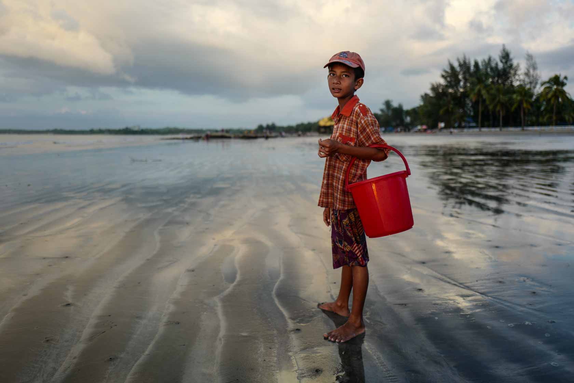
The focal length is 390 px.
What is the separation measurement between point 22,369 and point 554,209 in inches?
244

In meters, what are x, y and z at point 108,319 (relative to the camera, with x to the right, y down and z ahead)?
(-1.16, 0.82, 2.49)

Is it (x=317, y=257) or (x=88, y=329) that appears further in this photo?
(x=317, y=257)

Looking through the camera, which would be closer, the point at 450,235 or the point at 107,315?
the point at 107,315

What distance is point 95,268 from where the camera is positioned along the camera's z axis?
338 centimetres

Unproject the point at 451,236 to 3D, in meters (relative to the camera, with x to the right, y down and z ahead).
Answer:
(1.84, 0.51, 4.32)

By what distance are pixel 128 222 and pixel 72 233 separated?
0.68 m

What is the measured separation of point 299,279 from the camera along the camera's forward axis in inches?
126

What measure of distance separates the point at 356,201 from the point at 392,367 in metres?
0.91

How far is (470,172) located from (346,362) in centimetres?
916

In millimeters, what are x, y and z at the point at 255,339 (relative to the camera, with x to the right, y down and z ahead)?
(-185, 874, 2279)

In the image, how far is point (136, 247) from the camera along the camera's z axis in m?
3.99

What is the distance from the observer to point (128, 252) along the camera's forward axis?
12.6 ft

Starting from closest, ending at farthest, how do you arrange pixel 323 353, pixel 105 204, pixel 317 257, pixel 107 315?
pixel 323 353, pixel 107 315, pixel 317 257, pixel 105 204

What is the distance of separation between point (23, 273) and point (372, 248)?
3.18 metres

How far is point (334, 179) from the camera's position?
246 centimetres

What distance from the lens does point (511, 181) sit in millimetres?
8133

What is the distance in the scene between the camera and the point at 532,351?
211 centimetres

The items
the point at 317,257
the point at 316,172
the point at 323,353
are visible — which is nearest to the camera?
the point at 323,353

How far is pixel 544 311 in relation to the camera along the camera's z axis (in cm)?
254

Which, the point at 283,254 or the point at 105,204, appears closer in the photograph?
the point at 283,254

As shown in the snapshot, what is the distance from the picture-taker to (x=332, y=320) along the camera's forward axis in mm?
2547

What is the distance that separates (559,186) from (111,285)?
7897 mm
